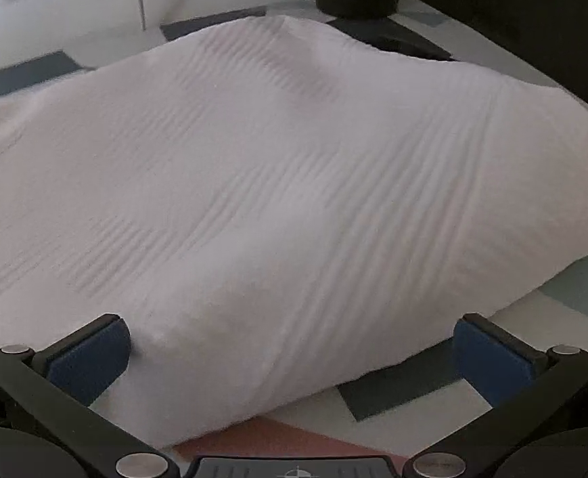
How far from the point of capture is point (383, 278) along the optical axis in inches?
6.30

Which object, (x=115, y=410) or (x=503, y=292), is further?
(x=503, y=292)

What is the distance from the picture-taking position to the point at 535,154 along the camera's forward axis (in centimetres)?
17.9

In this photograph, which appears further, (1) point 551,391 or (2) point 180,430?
(2) point 180,430

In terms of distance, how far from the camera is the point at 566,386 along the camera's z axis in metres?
0.07

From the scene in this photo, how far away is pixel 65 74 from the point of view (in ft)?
1.28

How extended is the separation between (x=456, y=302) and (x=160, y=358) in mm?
98

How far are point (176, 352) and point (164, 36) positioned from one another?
0.37 metres

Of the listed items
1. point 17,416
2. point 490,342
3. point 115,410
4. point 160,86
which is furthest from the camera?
point 160,86

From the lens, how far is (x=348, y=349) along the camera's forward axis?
15.8 cm

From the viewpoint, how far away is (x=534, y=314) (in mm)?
196

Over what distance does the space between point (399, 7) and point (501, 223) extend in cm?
36.9

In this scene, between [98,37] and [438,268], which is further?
[98,37]

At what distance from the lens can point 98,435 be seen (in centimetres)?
6.4

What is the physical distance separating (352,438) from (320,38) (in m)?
0.25

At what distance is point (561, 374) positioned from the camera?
78 millimetres

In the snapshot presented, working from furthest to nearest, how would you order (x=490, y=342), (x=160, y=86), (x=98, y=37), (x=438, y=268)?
(x=98, y=37) > (x=160, y=86) > (x=438, y=268) > (x=490, y=342)

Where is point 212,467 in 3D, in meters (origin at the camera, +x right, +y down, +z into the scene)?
(-0.010, 0.029, 0.058)

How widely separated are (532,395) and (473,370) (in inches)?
1.67

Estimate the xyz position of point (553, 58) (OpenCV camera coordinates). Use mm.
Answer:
(219, -147, 365)

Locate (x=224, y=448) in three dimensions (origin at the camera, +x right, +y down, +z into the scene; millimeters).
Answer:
(-23, 72, 162)

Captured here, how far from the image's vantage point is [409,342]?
16.7cm

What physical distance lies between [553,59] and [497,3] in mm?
80
